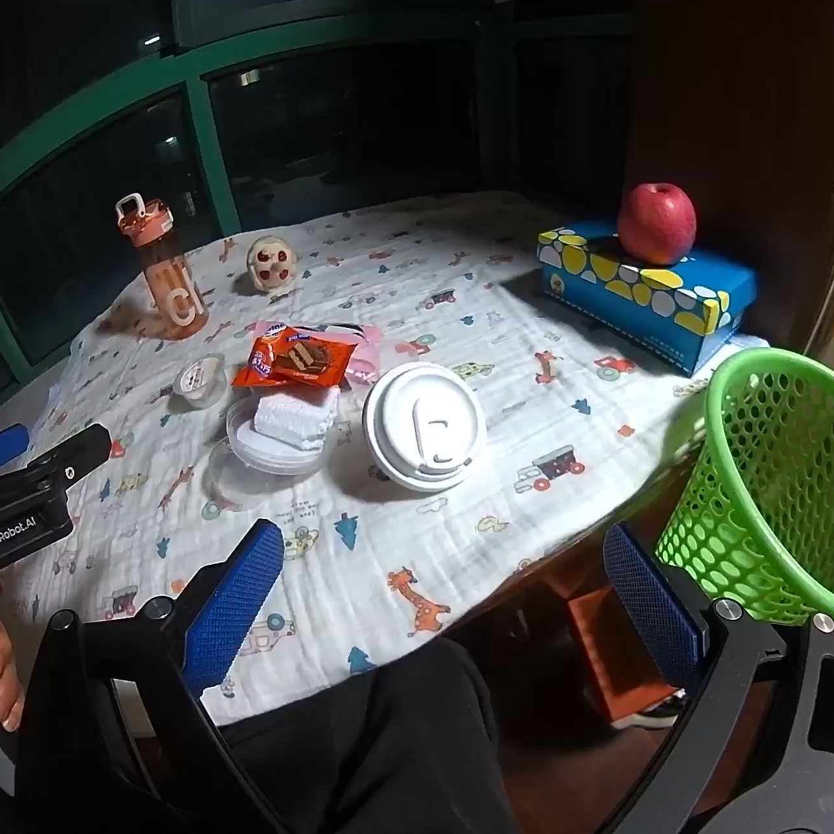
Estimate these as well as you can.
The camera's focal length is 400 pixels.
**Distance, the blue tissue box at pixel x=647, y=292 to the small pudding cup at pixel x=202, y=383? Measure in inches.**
18.5 in

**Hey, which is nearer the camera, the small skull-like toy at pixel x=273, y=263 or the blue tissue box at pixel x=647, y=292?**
The blue tissue box

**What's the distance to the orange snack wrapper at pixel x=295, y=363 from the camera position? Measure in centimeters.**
30.9 cm

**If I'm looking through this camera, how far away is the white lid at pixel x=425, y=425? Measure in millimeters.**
267 mm

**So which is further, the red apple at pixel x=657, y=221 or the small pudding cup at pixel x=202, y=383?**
The small pudding cup

